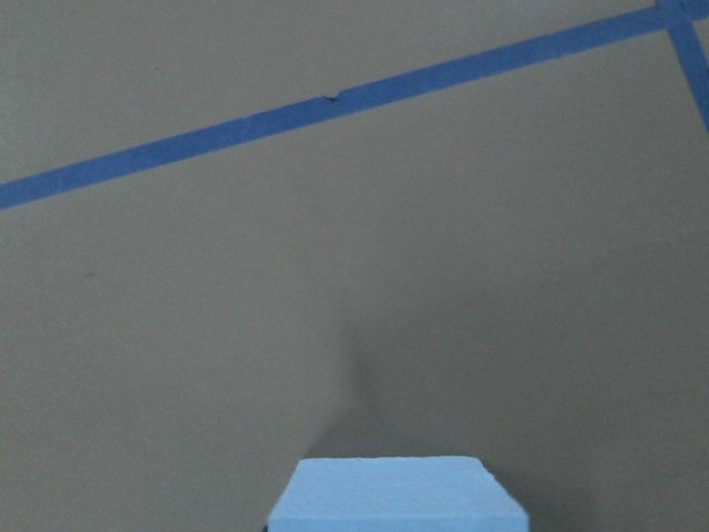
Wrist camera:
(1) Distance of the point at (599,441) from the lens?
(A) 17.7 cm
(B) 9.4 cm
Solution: A
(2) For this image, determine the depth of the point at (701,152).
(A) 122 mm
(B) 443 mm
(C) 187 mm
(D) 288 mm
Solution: C
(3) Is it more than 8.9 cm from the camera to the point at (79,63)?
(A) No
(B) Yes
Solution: B
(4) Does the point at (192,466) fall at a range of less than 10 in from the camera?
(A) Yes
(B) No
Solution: A
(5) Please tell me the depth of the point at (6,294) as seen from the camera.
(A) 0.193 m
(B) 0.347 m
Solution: A
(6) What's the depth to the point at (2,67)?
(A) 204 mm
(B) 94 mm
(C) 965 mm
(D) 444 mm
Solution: A
